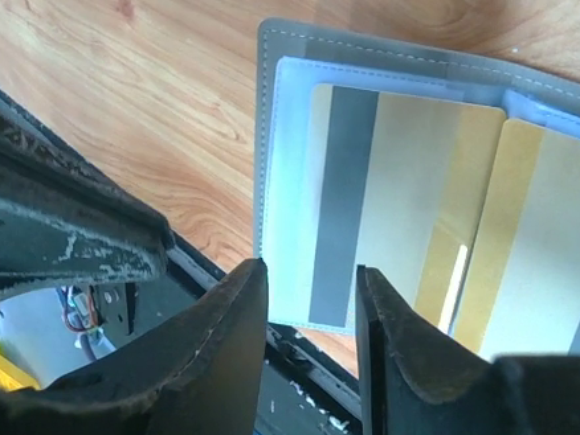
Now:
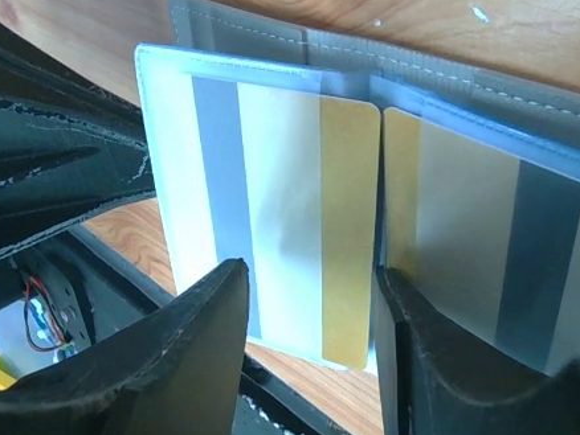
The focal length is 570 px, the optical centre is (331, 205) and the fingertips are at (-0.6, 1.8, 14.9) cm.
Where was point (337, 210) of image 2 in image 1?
[449, 203]
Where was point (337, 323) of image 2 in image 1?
[425, 303]
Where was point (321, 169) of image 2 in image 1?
[446, 164]
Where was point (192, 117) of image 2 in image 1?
[324, 120]
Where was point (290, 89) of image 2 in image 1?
[432, 97]
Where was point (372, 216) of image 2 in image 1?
[474, 208]
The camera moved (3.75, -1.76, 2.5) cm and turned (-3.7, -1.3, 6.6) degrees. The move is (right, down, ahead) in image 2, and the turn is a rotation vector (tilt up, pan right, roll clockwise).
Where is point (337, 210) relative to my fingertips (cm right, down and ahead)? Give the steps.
In image 1: (449, 203)
Lens distortion: small
Corrected for the turn = (449, 203) rotated by (3.7, 1.3, -6.6) degrees = (460, 152)
Disparity in x = 460 − 337 = 123 px
Pixels from centre = 460 − 331 = 129 px
Depth = (focal length × move right − pixels from centre × move ahead) / disparity = (570 × 3.75 − 129 × 2.5) / 123 = (2137.5 − 322.5) / 123 = 1815 / 123 = 14.8 cm
Right of the camera = (x − centre x) × depth / focal length = (337 − 331) × 14.8 / 570 = 0.2 cm
Down from the camera = (y − centre y) × depth / focal length = (210 − 205) × 14.8 / 570 = 0.1 cm
From the fingertips = (right, down, depth) − fingertips = (0.2, 0.1, 14.8) − (-0.6, 1.8, 14.9) = (0.8, -1.7, -0.1) cm
If I closed now, would that point be between the fingertips? maybe
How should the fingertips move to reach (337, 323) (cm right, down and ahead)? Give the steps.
In image 1: (425, 303)
Lens distortion: small
Corrected for the turn = (425, 303) rotated by (3.7, 1.3, -6.6) degrees = (446, 254)
Disparity in x = 446 − 337 = 109 px
Pixels from centre = 446 − 331 = 115 px
Depth = (focal length × move right − pixels from centre × move ahead) / disparity = (570 × 3.75 − 115 × 2.5) / 109 = (2137.5 − 287.5) / 109 = 1850 / 109 = 17.0 cm
Right of the camera = (x − centre x) × depth / focal length = (337 − 331) × 17.0 / 570 = 0.2 cm
Down from the camera = (y − centre y) × depth / focal length = (323 − 205) × 17.0 / 570 = 3.5 cm
From the fingertips = (right, down, depth) − fingertips = (0.2, 3.5, 17.0) − (-0.6, 1.8, 14.9) = (0.8, 1.7, 2.1) cm
If I closed now, would that point be between the fingertips? no
